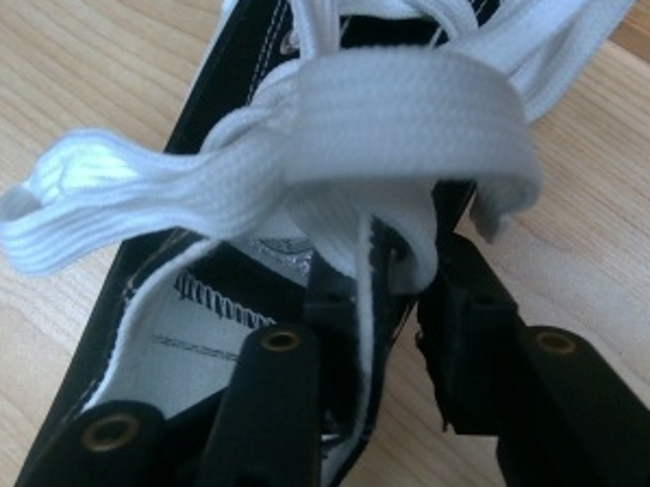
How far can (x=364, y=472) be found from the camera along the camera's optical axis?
0.457 feet

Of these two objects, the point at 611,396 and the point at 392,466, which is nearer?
the point at 611,396

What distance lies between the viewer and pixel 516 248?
14.7cm

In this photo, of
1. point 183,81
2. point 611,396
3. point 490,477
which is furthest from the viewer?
point 183,81

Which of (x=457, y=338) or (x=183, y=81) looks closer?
(x=457, y=338)

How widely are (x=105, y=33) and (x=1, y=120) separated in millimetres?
45

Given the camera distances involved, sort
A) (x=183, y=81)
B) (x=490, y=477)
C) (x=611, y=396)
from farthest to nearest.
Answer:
(x=183, y=81) → (x=490, y=477) → (x=611, y=396)

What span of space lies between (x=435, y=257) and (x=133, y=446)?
6.0cm

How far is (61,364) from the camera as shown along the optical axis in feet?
0.482

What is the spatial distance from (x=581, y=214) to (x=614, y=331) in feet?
0.124

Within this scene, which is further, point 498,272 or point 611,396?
point 498,272

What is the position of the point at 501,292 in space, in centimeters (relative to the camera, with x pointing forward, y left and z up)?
(7.9, -3.0, -0.8)

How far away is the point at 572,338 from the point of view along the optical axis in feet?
0.235

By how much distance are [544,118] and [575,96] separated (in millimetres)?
13

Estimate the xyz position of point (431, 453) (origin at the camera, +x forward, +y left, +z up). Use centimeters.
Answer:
(13.9, -3.2, -6.3)

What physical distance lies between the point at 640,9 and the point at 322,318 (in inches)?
6.20

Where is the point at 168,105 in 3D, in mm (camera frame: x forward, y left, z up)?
(157, 51, 45)

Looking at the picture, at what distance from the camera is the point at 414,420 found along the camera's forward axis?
0.141 metres

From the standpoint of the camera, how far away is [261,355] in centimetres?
7.0

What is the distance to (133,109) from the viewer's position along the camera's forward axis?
15.7 centimetres

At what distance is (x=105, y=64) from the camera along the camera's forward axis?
160mm

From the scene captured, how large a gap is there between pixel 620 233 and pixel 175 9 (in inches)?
6.46

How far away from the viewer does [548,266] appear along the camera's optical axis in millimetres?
145
